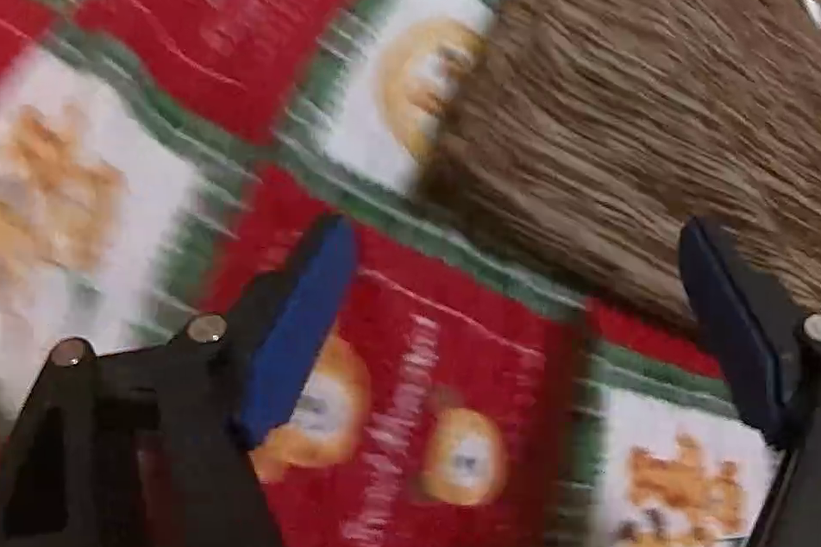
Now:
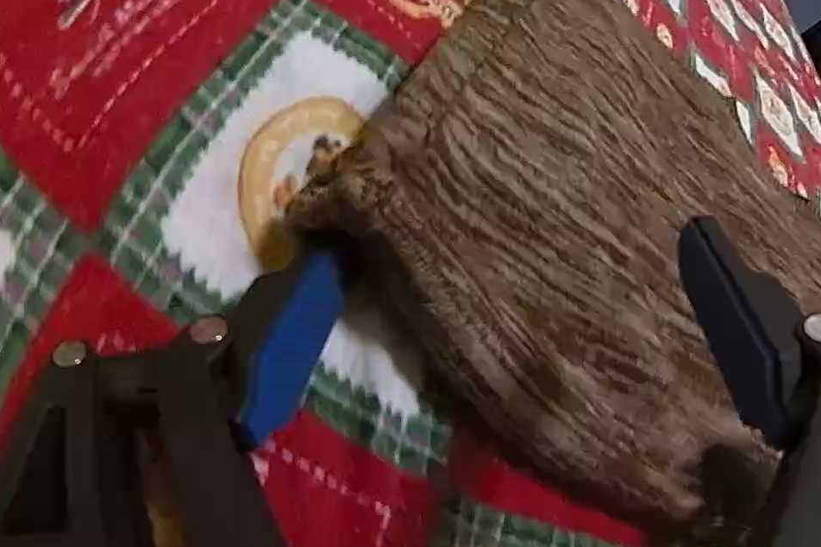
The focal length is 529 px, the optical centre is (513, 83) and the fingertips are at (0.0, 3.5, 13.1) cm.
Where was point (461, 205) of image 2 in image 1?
[566, 96]
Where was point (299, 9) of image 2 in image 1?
out of view
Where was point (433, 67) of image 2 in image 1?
out of view
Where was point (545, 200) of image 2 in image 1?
[637, 82]
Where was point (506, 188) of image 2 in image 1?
[601, 77]
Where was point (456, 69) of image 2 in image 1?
out of view
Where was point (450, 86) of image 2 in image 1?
[542, 0]
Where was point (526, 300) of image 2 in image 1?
[633, 166]
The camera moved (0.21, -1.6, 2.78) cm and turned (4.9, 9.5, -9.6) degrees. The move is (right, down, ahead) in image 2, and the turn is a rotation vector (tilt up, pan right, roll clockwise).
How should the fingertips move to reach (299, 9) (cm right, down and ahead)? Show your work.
In image 1: out of view, so can't triangulate
Depth ≈ 14.9 cm
Right of the camera ≈ -6.4 cm
Down from the camera ≈ -2.2 cm
From the fingertips = (right, down, depth) - fingertips = (-6.4, -2.2, 14.9) - (0.0, 3.5, 13.1) = (-6.4, -5.7, 1.8) cm
Would closing now pinch that exact spot? no
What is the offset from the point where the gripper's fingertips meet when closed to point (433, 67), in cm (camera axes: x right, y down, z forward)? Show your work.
In image 1: out of view, so can't triangulate
Depth ≈ 15.8 cm
Right of the camera = (x - centre x) · depth / focal length = (433 - 513) · 15.8 / 529 = -2.4 cm
Down from the camera = (y - centre y) · depth / focal length = (67 - 83) · 15.8 / 529 = -0.5 cm
From the fingertips = (right, down, depth) - fingertips = (-2.4, -0.5, 15.8) - (0.0, 3.5, 13.1) = (-2.4, -4.0, 2.7) cm
Would closing now pinch that exact spot? no
